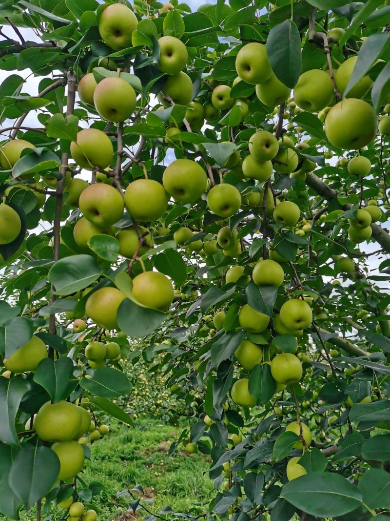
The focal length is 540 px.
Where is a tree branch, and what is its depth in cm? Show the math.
Pixel: (59, 198)
Edge pixels: (48, 355), (71, 71)
Apparent size = sqrt((71 - 48)^2 + (355 - 71)^2) = 285 px
Actual size ≈ 46.1 cm
Depth = focal length * actual size / apparent size = 540 * 46.1 / 285 = 87.3 cm
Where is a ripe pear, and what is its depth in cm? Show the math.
Pixel: (351, 124)
Edge pixels: (326, 135), (375, 113)
Apparent size = sqrt((375 - 326)^2 + (135 - 113)^2) = 54 px
Actual size ≈ 7.6 cm
Depth = focal length * actual size / apparent size = 540 * 7.6 / 54 = 76.0 cm
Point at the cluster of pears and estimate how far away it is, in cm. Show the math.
Pixel: (64, 434)
Edge pixels: (57, 403), (74, 476)
Apparent size = sqrt((74 - 57)^2 + (476 - 403)^2) = 75 px
Actual size ≈ 11.1 cm
Depth = focal length * actual size / apparent size = 540 * 11.1 / 75 = 79.9 cm
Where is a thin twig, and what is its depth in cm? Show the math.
Pixel: (39, 95)
Edge pixels: (9, 137), (63, 77)
Apparent size = sqrt((63 - 9)^2 + (137 - 77)^2) = 81 px
Actual size ≈ 15.0 cm
Depth = focal length * actual size / apparent size = 540 * 15.0 / 81 = 100.0 cm
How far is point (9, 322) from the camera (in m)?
0.760
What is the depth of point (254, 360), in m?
1.083
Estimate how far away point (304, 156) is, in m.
1.269
